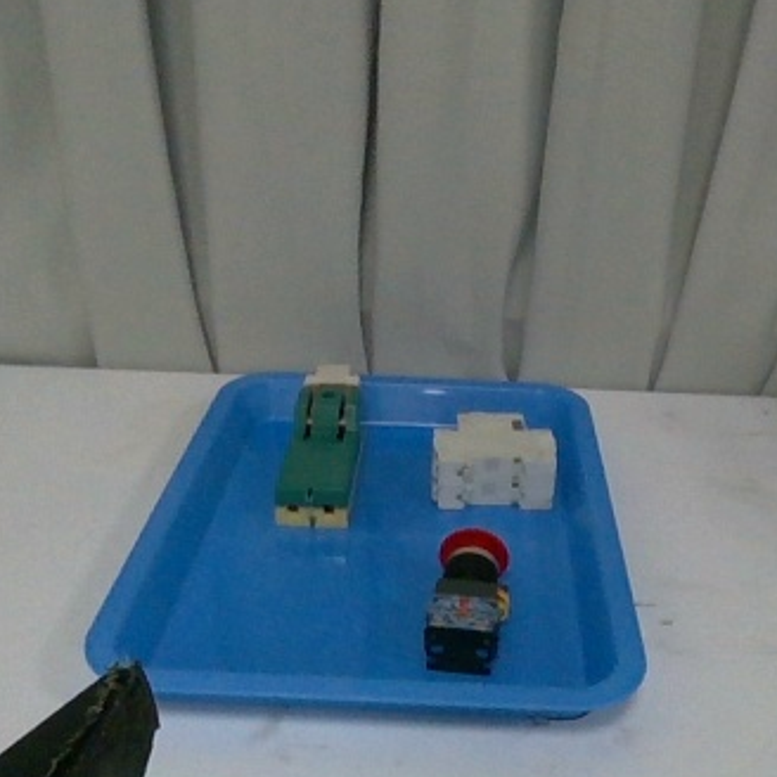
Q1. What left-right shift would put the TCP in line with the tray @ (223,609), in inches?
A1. left 4.8 inches

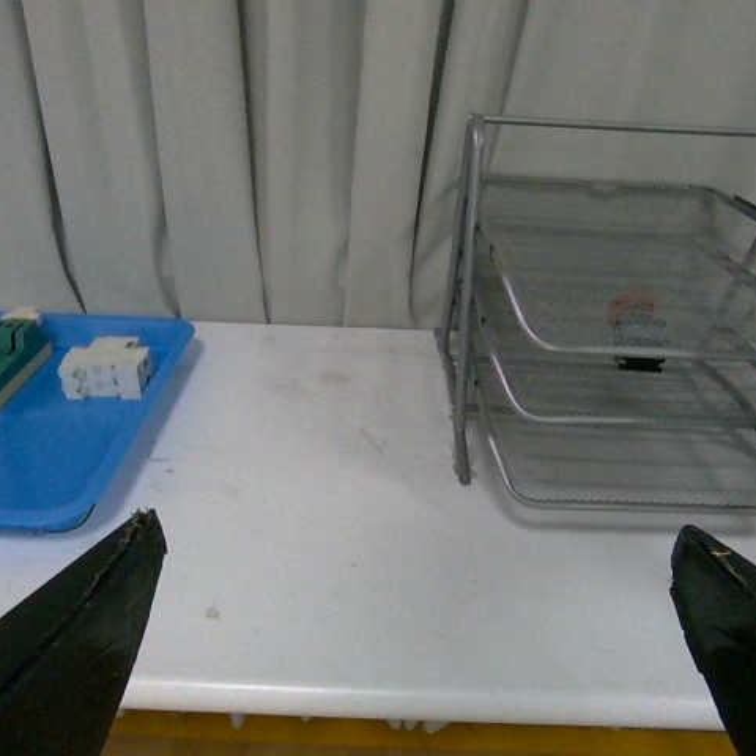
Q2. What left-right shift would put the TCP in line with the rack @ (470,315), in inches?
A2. right 3.6 inches

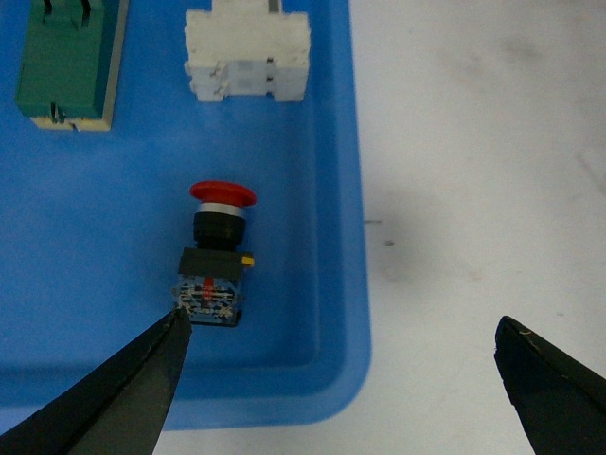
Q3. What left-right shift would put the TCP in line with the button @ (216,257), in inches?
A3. left 2.1 inches

